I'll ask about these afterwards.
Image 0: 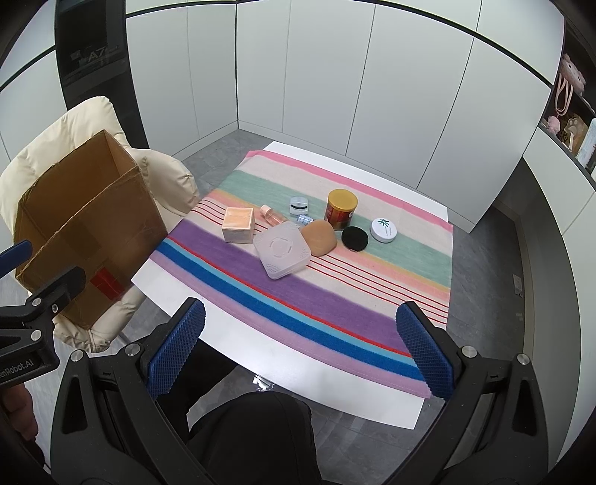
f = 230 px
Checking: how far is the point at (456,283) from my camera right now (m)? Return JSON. {"estimate_m": 0.92}
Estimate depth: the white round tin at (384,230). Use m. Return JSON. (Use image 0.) {"estimate_m": 0.44}
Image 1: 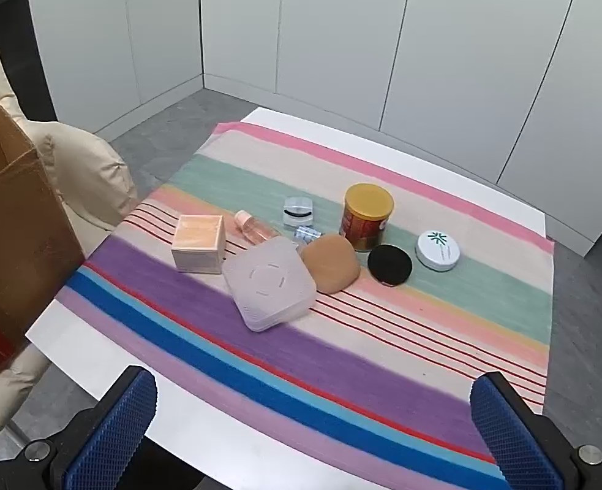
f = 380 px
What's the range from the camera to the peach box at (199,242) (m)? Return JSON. {"estimate_m": 0.39}
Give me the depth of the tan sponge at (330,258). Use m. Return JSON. {"estimate_m": 0.41}
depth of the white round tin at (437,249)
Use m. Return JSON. {"estimate_m": 0.44}
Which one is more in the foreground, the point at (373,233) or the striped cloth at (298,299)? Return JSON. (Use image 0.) {"estimate": "striped cloth at (298,299)"}
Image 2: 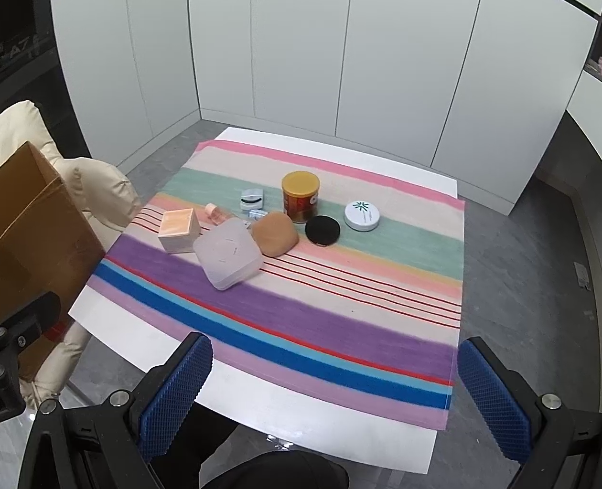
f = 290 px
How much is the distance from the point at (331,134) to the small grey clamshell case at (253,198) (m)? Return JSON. {"estimate_m": 1.00}
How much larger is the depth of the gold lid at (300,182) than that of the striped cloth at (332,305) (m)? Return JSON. {"estimate_m": 0.06}
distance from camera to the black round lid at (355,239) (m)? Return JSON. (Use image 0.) {"estimate_m": 0.43}
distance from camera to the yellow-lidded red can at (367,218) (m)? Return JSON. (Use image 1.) {"estimate_m": 0.41}
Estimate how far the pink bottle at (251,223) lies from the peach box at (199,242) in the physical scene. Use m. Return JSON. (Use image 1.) {"estimate_m": 0.08}
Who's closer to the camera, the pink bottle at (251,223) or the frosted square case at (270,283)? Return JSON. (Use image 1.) {"estimate": "frosted square case"}
